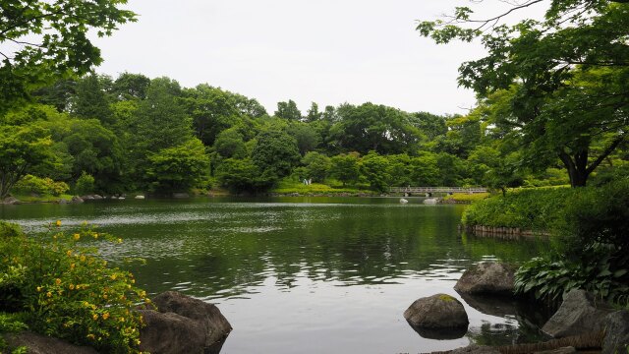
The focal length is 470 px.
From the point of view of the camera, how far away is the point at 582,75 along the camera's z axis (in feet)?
80.9

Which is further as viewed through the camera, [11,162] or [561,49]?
[11,162]

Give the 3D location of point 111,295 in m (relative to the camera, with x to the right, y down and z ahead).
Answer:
(-3.27, 1.91, 7.52)

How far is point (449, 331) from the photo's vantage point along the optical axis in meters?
11.5

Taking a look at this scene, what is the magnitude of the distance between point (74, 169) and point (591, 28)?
263 feet

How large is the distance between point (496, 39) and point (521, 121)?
2216 cm

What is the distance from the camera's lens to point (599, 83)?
58.5ft

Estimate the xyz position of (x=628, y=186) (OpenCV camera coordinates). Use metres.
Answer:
(7.68, 0.23, 11.43)

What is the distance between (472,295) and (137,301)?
406 inches

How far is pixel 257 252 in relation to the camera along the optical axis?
76.4ft

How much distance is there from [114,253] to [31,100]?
13.3m

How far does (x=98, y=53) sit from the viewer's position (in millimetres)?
10141

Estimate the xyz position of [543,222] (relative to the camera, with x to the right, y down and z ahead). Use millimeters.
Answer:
(13287, 2657, 27172)

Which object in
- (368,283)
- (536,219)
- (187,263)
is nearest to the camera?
(368,283)

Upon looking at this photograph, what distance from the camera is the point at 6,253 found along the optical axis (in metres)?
7.22

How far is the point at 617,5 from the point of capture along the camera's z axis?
446 inches

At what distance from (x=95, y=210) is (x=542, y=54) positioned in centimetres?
4963

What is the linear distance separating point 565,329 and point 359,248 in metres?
14.7

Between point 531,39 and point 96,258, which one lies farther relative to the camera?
point 531,39

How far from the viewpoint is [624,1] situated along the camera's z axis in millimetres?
9547

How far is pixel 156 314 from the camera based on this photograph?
9.41 m

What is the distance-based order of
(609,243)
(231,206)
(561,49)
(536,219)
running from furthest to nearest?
(231,206), (536,219), (609,243), (561,49)

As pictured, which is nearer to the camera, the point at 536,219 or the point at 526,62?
the point at 526,62
